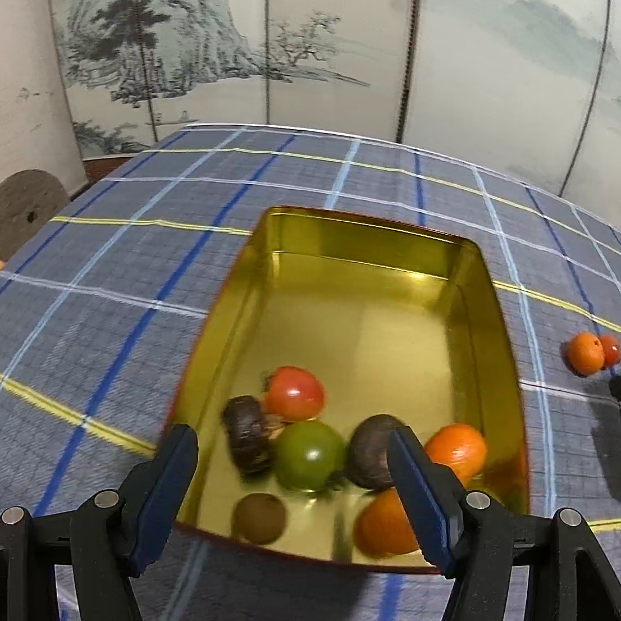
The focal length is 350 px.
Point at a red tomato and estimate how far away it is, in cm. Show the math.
Pixel: (295, 391)
Endpoints: (264, 394), (324, 394)
Size in the image = 324 - 264 = 60 px
Actual size ≈ 3.3 cm
Depth = focal length × actual size / size in the image = 350 × 3.3 / 60 = 19.2 cm
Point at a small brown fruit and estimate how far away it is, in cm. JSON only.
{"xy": [258, 517], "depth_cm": 14.3}
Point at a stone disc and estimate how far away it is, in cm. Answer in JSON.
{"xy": [23, 218], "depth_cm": 107.8}
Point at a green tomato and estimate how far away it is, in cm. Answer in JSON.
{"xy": [309, 455], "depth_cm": 15.6}
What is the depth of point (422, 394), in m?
0.211
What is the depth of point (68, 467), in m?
0.173
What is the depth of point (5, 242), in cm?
102.5
